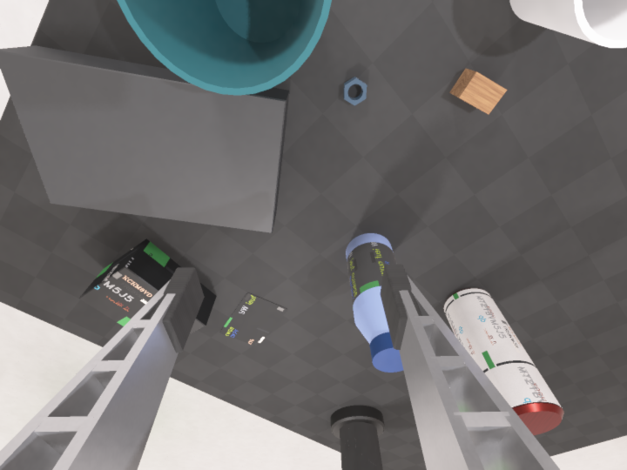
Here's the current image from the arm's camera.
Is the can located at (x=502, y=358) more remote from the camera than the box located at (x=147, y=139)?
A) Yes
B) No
A
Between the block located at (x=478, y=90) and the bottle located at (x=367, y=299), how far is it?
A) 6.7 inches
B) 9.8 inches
A
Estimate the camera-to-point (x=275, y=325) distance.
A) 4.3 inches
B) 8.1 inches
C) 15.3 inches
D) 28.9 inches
C
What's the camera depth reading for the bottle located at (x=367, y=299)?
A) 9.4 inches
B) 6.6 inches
A
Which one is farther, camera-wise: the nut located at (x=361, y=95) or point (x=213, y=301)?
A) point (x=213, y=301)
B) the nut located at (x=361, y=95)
A
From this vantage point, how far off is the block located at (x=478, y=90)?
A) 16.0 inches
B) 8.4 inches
B
